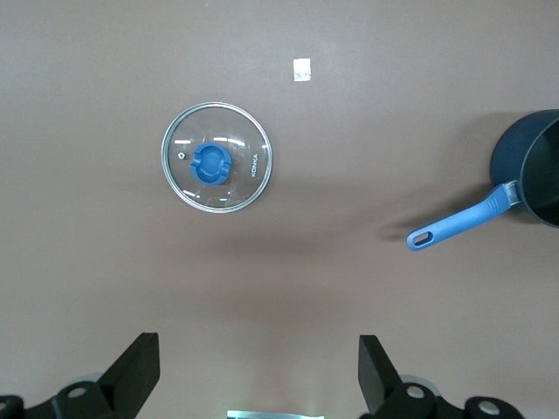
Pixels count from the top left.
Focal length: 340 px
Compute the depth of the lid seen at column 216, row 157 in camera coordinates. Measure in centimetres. 48.2
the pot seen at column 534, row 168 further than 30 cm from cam yes
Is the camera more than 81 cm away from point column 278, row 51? no
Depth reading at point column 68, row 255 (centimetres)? 57.4
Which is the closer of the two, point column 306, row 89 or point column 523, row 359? point column 306, row 89
